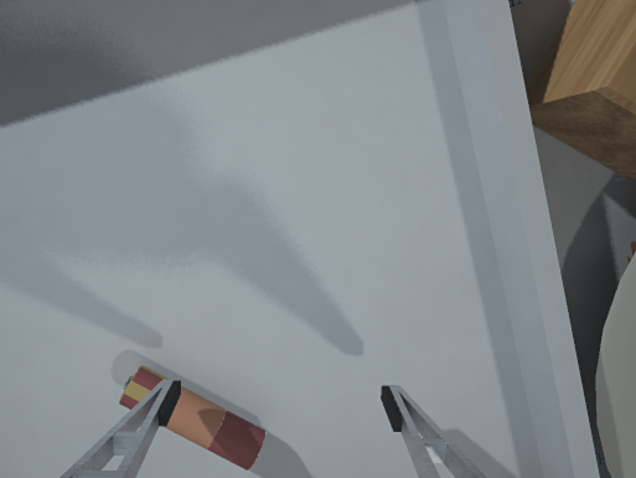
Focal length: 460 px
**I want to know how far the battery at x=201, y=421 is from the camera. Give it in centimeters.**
approx. 15.2 cm

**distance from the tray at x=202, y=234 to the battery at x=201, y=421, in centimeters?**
approx. 6.3 cm

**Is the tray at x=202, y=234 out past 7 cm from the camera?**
yes

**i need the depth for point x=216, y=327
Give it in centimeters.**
approx. 16.1 cm

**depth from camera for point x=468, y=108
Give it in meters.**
approx. 0.152 m

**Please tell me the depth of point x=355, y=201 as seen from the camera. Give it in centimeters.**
approx. 15.7 cm

